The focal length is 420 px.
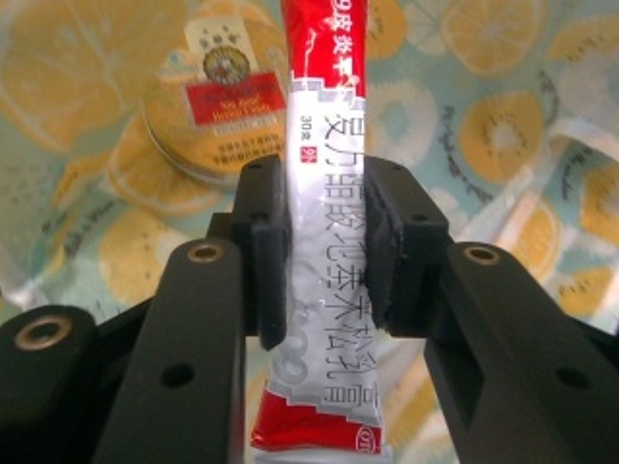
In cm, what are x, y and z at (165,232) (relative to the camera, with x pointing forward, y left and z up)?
(14.1, 4.9, 0.0)

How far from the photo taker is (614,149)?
168 millimetres

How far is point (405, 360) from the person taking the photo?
17.2 cm

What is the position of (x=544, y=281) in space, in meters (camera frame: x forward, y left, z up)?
(0.193, -0.106, -0.022)

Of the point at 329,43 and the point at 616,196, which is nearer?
the point at 329,43

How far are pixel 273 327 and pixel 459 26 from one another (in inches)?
7.92

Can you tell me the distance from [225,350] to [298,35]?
64mm

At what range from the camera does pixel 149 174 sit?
0.170 m

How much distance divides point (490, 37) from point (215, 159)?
0.525 feet

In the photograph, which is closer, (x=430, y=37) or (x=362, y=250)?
(x=362, y=250)

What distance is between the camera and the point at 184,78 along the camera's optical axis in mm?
158

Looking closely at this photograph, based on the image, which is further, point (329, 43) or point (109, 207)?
point (109, 207)

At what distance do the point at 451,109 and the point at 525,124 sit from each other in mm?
33

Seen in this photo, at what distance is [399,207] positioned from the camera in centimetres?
8.2

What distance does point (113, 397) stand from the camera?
0.063m

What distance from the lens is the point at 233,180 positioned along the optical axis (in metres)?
0.155

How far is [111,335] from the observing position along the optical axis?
0.223 feet

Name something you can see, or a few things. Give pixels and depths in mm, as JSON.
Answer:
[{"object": "red label", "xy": [215, 116], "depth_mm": 157}]
